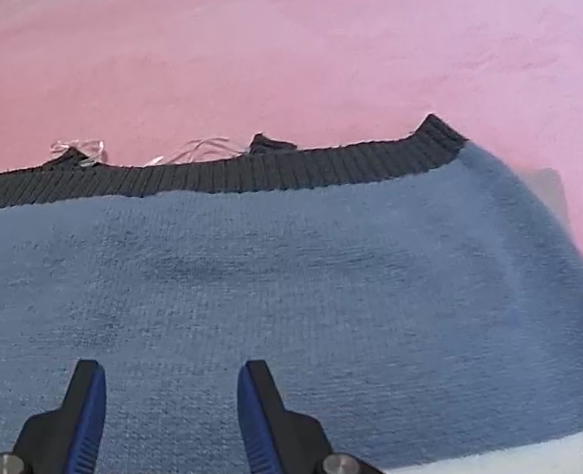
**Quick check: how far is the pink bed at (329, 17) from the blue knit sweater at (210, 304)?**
I get 41.5cm.

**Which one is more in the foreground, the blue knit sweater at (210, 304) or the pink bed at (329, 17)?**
The blue knit sweater sits closer.

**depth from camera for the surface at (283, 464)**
Around 8.3cm.

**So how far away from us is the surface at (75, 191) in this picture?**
It's 28.3cm away.

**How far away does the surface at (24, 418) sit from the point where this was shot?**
It's 17.2cm away.

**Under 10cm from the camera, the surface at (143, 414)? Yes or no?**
no

